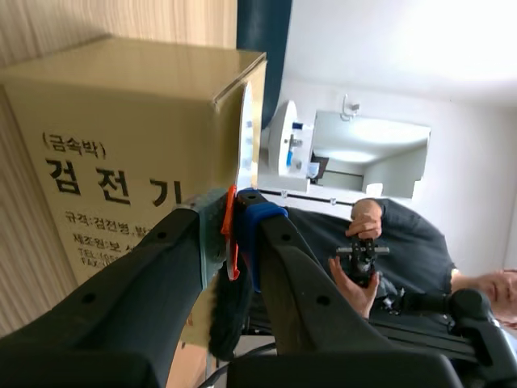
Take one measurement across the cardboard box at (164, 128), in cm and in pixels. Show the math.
True size ≈ 13.5 cm
Endpoints: (38, 177), (263, 90)
Size in pixels = √((263 − 38)² + (177 − 90)²) = 241 px
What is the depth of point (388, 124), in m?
2.584
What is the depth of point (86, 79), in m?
0.133
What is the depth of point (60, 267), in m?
0.197
